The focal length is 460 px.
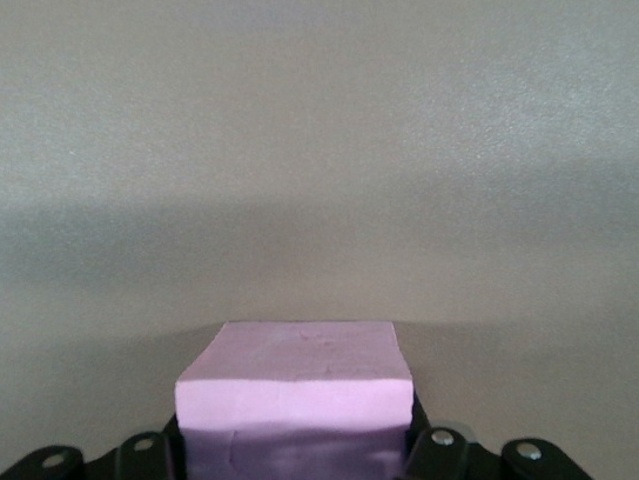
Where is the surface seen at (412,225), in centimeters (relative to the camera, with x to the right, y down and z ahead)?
(3.5, -0.6, 16.8)

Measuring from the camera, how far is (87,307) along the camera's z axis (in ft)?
0.583

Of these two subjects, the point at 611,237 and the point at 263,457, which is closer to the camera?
the point at 263,457

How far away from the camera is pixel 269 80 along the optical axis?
0.163m

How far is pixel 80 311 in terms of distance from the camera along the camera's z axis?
0.584 feet

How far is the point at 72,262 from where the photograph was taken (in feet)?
0.576

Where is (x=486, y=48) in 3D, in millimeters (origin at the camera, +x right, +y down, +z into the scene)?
(60, -69, 159)

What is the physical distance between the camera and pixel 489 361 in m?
0.174

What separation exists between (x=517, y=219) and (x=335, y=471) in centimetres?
10.9

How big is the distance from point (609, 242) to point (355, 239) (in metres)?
0.096

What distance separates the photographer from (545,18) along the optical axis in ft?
0.514

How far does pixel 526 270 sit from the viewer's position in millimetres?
169

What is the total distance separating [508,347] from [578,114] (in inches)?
3.58

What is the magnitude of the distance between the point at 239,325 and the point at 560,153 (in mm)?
134

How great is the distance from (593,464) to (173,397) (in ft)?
0.553

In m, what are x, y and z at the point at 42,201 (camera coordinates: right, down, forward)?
(-0.104, -0.014, 0.173)

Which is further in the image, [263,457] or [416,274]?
[416,274]

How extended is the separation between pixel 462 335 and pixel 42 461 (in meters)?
0.136

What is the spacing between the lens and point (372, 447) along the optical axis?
0.380ft

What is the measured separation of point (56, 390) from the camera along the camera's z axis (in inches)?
7.20

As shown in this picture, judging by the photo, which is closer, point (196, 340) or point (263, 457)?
point (263, 457)
